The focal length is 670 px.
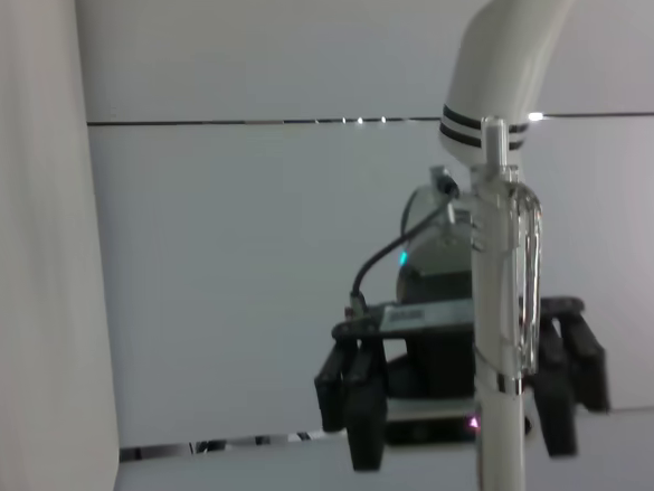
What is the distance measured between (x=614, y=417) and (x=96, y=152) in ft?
2.522

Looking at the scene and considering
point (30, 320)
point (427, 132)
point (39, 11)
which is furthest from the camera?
point (427, 132)

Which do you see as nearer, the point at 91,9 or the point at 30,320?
the point at 30,320

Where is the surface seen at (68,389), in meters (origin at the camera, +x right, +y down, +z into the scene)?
(-0.228, 0.128, 0.603)

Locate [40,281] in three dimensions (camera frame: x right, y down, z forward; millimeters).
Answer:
(-220, 28, 524)

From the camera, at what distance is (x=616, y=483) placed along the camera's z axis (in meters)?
0.813

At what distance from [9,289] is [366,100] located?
482 millimetres

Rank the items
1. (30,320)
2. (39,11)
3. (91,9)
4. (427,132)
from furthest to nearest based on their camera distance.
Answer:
1. (427,132)
2. (91,9)
3. (39,11)
4. (30,320)

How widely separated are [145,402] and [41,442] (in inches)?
14.35

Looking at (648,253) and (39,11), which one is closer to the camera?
(39,11)

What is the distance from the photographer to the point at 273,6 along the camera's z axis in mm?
757

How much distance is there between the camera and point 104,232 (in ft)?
2.652

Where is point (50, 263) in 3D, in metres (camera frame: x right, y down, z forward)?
(-0.226, 0.015, 0.558)

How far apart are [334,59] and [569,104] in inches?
11.76

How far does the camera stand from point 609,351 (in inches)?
37.02

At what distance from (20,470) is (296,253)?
1.454 ft

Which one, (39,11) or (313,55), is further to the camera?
(313,55)

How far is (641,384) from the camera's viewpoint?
0.961m

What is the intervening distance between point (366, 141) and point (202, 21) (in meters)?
0.230

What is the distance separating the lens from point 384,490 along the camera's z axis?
2.647 feet

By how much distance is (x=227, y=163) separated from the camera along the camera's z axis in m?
0.804

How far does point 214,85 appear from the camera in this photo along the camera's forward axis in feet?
2.543

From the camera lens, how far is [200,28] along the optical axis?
0.752m
